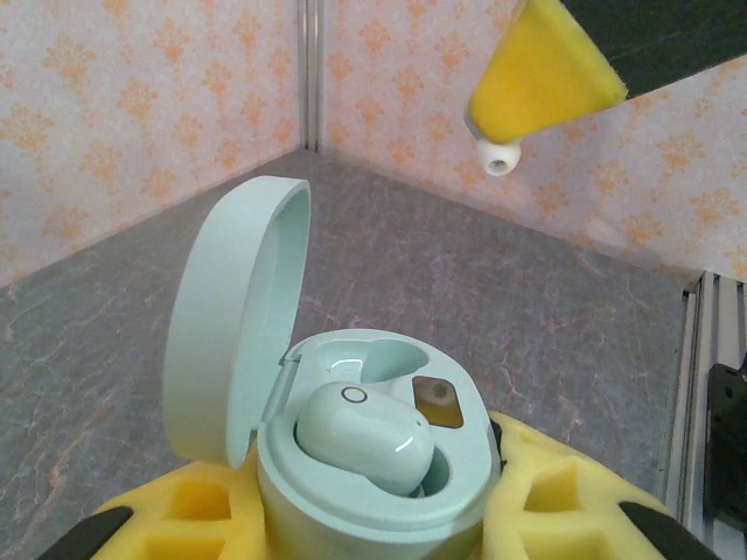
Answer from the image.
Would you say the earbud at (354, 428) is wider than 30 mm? No
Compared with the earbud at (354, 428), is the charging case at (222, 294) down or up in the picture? Up
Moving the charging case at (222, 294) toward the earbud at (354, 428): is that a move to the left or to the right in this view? Right
